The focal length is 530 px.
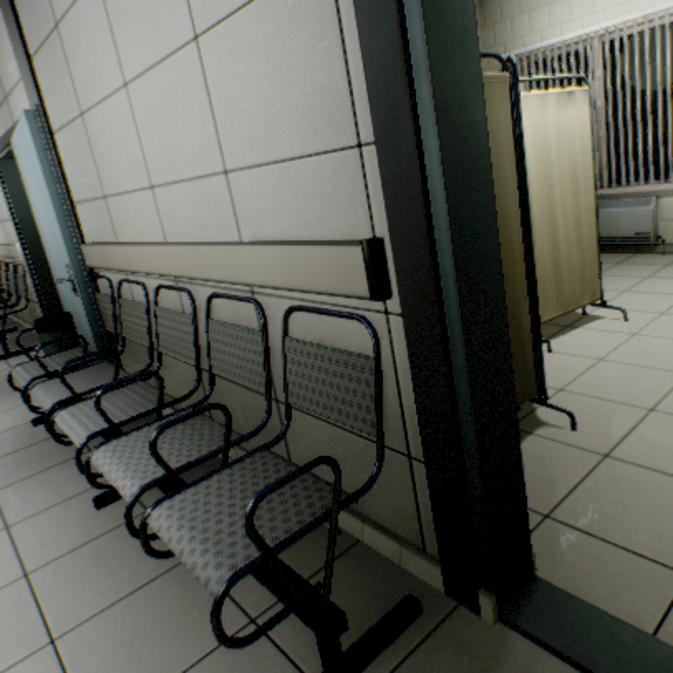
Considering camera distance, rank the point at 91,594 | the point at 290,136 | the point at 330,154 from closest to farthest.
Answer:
1. the point at 330,154
2. the point at 290,136
3. the point at 91,594

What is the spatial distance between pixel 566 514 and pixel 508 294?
38.0 inches

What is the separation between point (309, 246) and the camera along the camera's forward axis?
5.64 ft

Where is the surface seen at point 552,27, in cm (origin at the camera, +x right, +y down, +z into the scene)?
(244, -349, 554)

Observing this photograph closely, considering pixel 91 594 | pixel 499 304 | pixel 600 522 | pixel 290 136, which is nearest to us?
pixel 499 304

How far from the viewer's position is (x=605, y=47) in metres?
5.05

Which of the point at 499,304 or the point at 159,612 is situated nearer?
the point at 499,304

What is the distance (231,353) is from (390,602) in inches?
45.9

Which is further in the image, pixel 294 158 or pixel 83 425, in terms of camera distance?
pixel 83 425

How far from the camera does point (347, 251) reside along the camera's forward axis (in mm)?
1570

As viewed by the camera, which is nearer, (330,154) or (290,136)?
(330,154)

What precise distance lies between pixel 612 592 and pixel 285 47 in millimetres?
1955

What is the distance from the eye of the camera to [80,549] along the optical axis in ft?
8.15

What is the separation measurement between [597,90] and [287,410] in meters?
5.51

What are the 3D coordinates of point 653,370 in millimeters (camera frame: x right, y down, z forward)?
(1858, 194, 2950)

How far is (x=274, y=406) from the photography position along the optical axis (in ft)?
7.93

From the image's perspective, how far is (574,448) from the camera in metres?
2.40

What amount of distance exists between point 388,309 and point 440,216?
37 cm

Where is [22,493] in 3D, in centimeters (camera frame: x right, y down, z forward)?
(-167, 83, 310)

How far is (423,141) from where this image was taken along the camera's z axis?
4.15 feet

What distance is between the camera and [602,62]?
17.7 ft

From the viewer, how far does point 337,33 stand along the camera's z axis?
1374mm

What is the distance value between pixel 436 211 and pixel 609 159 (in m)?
5.54
